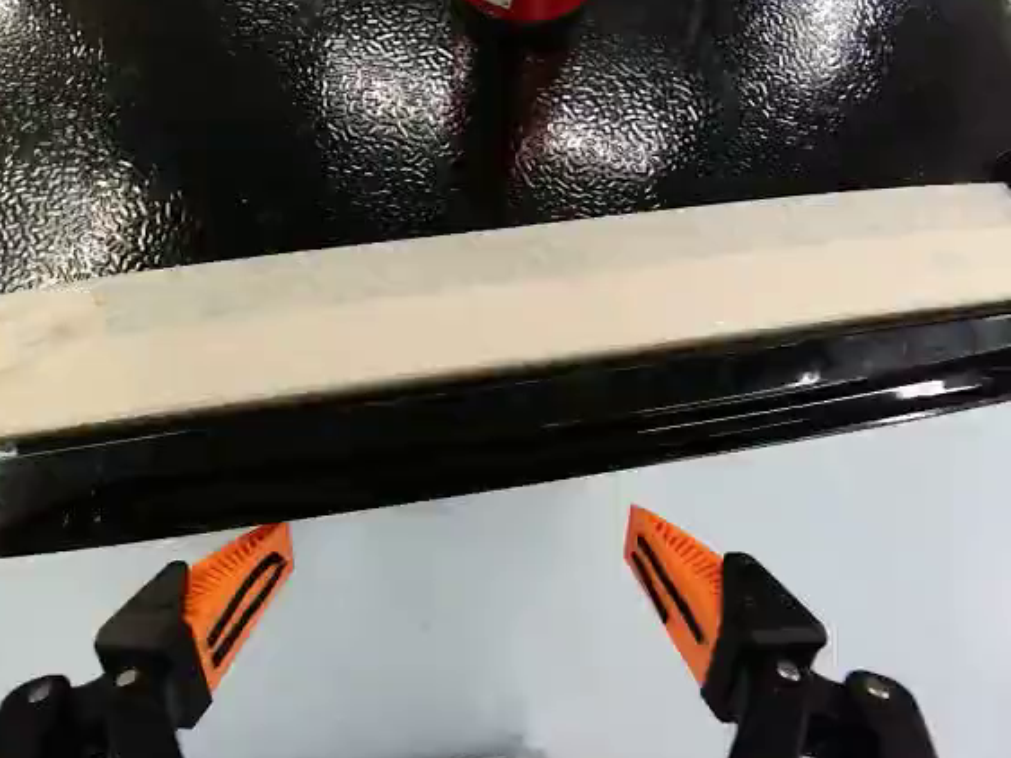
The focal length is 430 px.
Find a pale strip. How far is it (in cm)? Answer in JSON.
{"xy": [182, 340], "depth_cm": 14.1}
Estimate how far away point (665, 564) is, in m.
0.146
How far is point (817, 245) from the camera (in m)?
0.156
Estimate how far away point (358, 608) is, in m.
0.877
